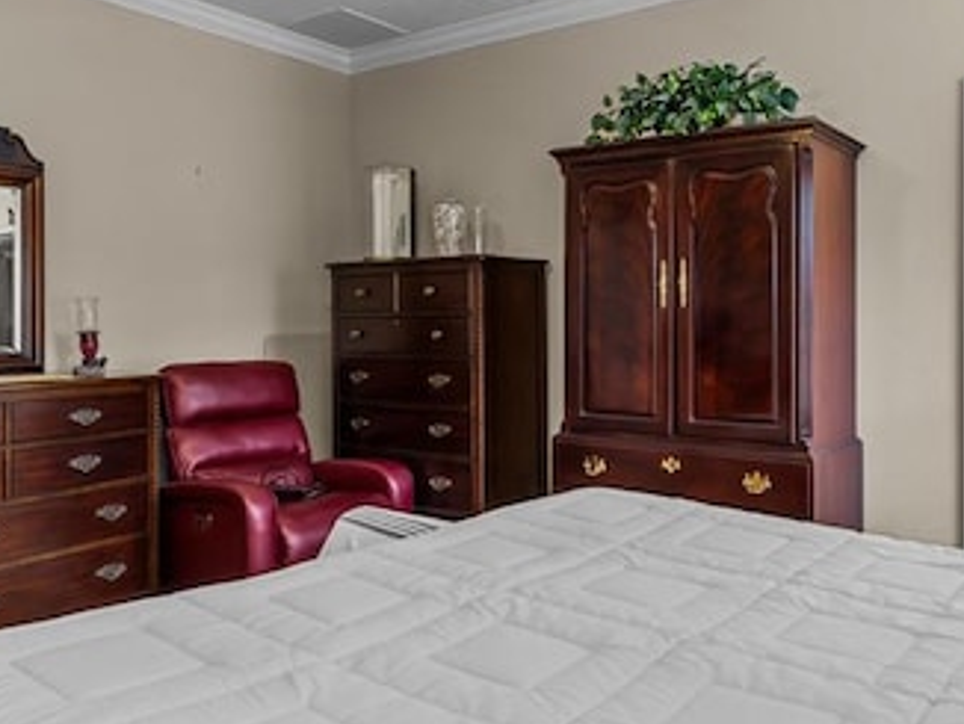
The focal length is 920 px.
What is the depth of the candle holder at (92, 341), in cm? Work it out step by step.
Opposite edges: (89, 296), (91, 376)
True size ≈ 33.9 cm
Size in the image = √((91 - 89)² + (376 - 296)²) = 80 px
Depth = focal length · true size / size in the image = 920 · 33.9 / 80 = 389.9 cm
